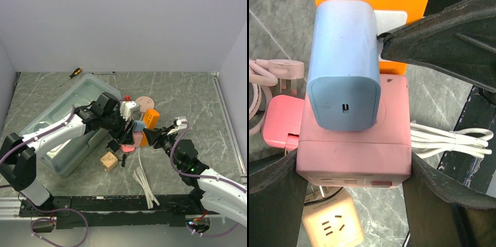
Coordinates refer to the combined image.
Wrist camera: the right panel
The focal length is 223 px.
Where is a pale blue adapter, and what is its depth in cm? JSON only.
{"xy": [344, 67], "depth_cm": 7.8}
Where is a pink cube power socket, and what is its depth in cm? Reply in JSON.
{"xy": [354, 149], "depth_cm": 11.1}
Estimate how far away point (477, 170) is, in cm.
37.3
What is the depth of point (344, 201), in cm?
23.9
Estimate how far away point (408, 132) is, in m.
0.116
